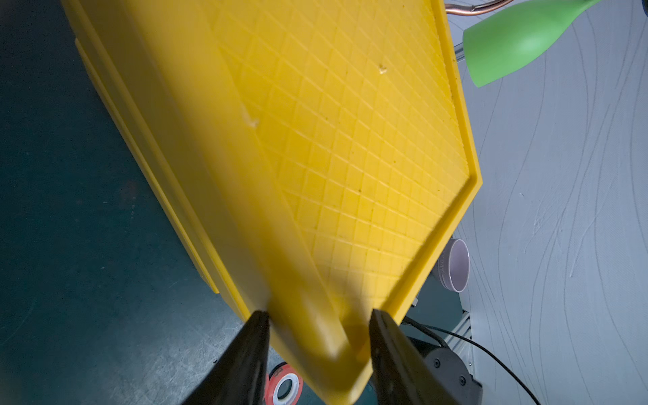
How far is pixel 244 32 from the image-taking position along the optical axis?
0.07 m

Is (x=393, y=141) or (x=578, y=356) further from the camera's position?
(x=578, y=356)

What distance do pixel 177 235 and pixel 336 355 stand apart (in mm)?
213

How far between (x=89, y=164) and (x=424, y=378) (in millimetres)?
279

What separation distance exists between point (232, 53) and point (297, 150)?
0.106 ft

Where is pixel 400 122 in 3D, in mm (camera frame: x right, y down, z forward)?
(42, -37, 120)

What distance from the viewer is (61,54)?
0.19 meters

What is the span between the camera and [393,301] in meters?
0.11

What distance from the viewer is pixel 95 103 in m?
0.20

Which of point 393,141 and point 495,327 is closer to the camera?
point 393,141

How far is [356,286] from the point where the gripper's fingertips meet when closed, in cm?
2.1

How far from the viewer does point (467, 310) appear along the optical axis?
2.273 feet

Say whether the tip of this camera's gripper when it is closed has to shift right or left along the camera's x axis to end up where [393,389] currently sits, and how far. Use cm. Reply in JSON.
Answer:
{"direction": "right", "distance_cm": 2.3}

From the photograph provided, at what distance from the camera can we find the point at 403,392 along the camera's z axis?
6.1 centimetres

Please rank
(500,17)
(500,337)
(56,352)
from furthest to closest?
1. (500,337)
2. (500,17)
3. (56,352)

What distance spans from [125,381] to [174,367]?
3.8 cm

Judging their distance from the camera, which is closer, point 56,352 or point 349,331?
point 349,331

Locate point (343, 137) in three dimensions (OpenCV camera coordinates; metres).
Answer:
(0.009, -0.023, 0.094)

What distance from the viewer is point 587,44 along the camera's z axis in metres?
0.46

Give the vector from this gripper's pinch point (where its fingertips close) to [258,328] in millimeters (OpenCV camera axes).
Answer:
(-22, -7, -16)

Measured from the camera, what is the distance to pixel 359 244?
0.325ft

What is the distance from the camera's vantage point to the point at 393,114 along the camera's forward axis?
0.12 metres

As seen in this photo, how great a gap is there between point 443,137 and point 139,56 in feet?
0.52

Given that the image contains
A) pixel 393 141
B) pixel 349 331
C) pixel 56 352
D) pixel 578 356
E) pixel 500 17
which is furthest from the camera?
pixel 578 356

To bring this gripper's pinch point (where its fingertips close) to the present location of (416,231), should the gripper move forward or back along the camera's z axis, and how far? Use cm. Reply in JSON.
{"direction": "forward", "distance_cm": 3.0}

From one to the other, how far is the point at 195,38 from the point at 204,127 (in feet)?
0.07

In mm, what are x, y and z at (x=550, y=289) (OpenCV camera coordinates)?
(559, 212, 550)
